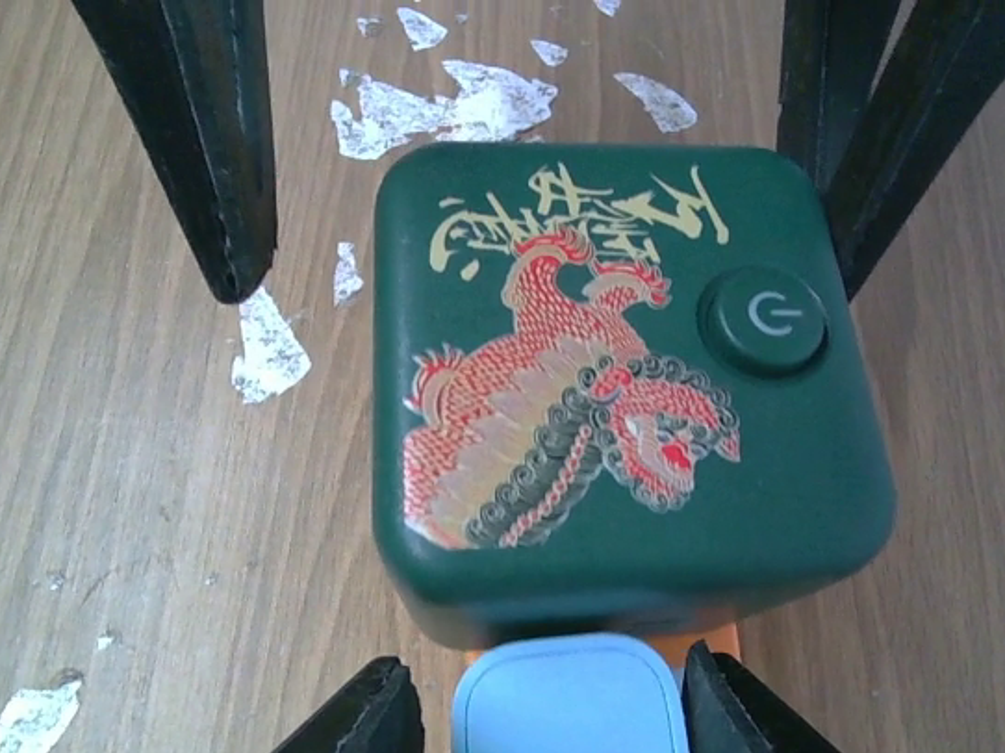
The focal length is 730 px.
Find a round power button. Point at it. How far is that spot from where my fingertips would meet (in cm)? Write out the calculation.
Where the fingertips would meet: pixel (553, 697), depth ≈ 9.6 cm
Round power button: pixel (763, 319), depth ≈ 7.9 cm
Forward = object depth - fingertip depth = 7.9 - 9.6 = -1.7 cm
Right of the fingertips ≈ 2.3 cm
Down from the fingertips ≈ -4.7 cm
Straight-line distance = sqrt(forward^2 + right^2 + down^2) = sqrt((-1.7)^2 + 2.3^2 + (-4.7)^2) = 5.5 cm
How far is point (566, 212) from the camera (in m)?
0.085
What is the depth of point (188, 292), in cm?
17.9
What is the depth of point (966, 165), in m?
0.211
